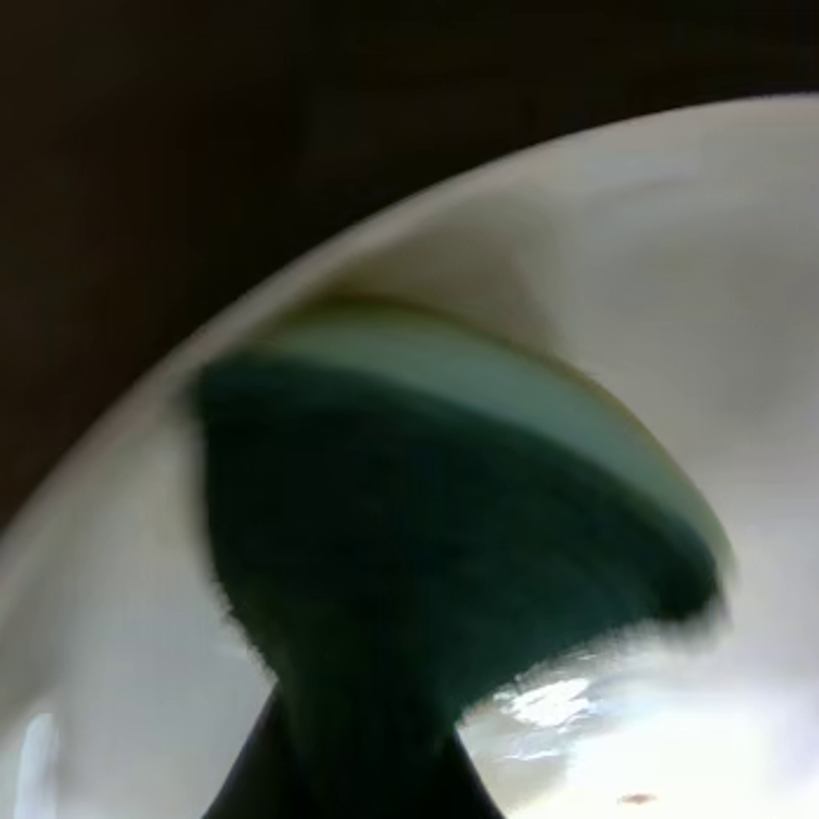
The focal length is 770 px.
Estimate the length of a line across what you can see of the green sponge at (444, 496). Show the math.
Real span ≈ 5.4 cm
Opposite edges: (253, 643), (590, 385)
Span in pixels = √((590 - 253)² + (643 - 385)²) = 424 px
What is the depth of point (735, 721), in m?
0.125
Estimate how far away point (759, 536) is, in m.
0.113
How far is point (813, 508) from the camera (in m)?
0.114
